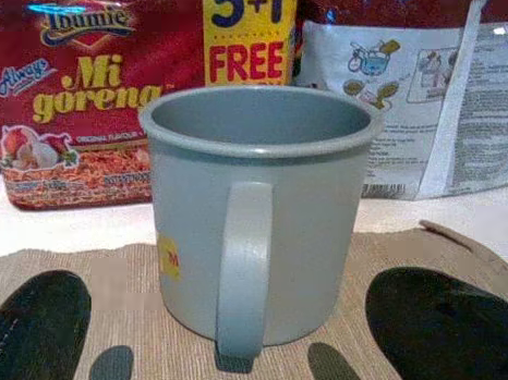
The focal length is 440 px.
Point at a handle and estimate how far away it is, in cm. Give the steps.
Location: (245, 260)
Endpoints: (238, 356), (251, 183)
Span in the image = sqrt((251 - 238)^2 + (356 - 183)^2) = 173 px
Actual span ≈ 4.8 cm
Depth = focal length * actual span / span in the image = 440 * 4.8 / 173 = 12.2 cm
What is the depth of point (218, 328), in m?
0.12
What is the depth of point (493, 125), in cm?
24.4
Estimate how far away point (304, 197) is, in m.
0.13
